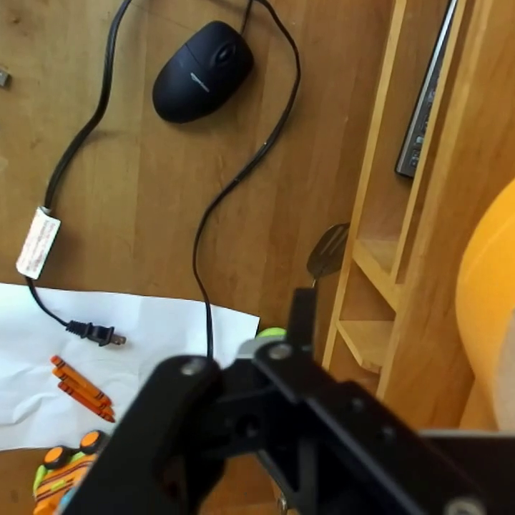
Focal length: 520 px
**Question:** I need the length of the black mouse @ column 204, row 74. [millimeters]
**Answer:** 108 mm

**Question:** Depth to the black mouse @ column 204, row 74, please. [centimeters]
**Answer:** 47.9 cm

